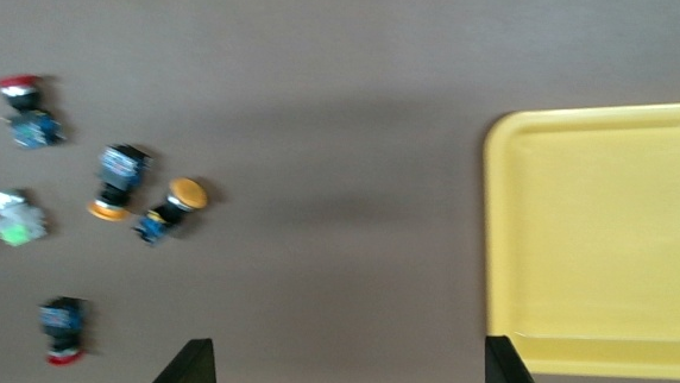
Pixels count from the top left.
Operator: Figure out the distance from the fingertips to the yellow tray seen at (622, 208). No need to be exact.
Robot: 0.37 metres
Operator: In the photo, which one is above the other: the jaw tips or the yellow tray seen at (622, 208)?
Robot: the yellow tray seen at (622, 208)
